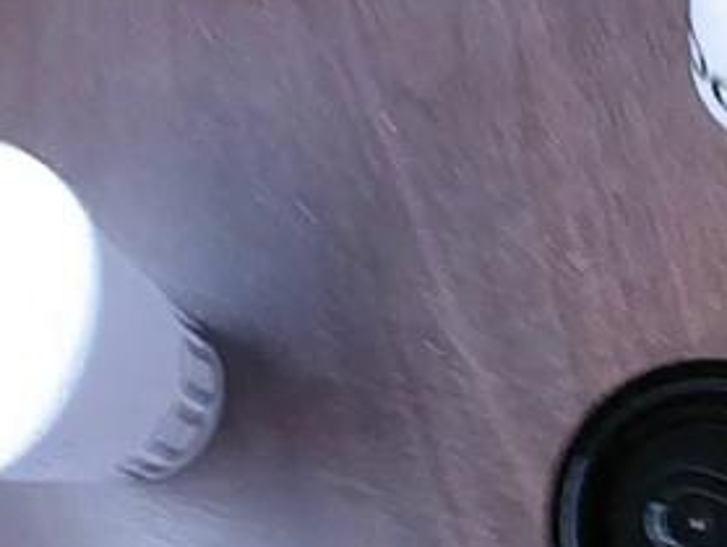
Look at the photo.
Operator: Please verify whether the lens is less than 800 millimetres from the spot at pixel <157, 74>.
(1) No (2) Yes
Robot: 2
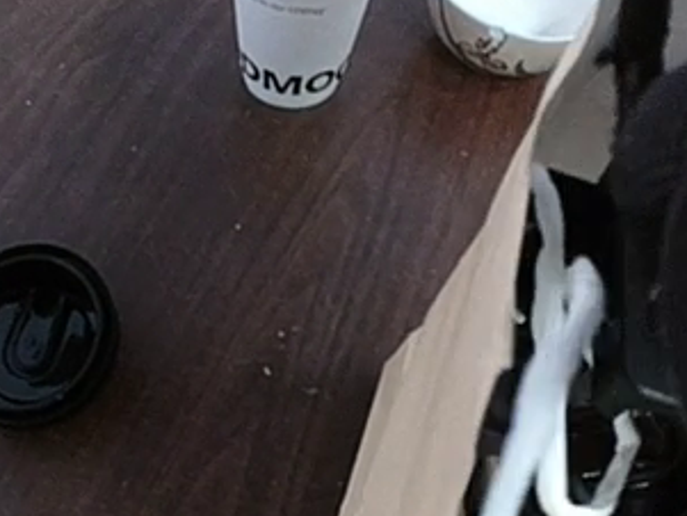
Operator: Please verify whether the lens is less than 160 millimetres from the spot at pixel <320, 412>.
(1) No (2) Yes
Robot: 1
